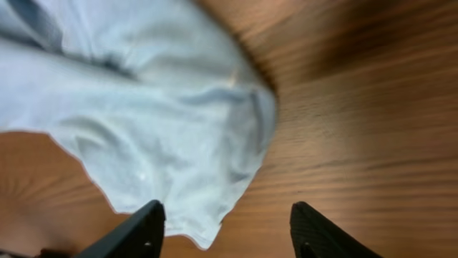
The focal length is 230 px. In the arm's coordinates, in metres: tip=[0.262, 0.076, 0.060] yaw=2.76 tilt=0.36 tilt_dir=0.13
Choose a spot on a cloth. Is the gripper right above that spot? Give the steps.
Cloth: at (129, 79)
Spot straight below the gripper: (259, 129)
Offset right in the image ~ -0.090 m
Offset up in the image ~ 0.021 m
Image right, in the arm's axes = (cos(yaw), sin(yaw)) = (cos(2.76), sin(2.76)) = (-0.928, 0.372)
Image up, in the arm's axes = (-sin(yaw), cos(yaw)) = (-0.372, -0.928)
Move = offset right * image right + offset up * image up = -0.090 * (-0.928, 0.372) + 0.021 * (-0.372, -0.928) = (0.076, -0.053) m
Goal = tip + move = (0.262, 0.076) + (0.076, -0.053) = (0.338, 0.023) m
Distance to move = sqrt(0.076**2 + (-0.053)**2) = 0.093 m
Lined up (within 0.02 m)? 0.093 >= 0.02, so no
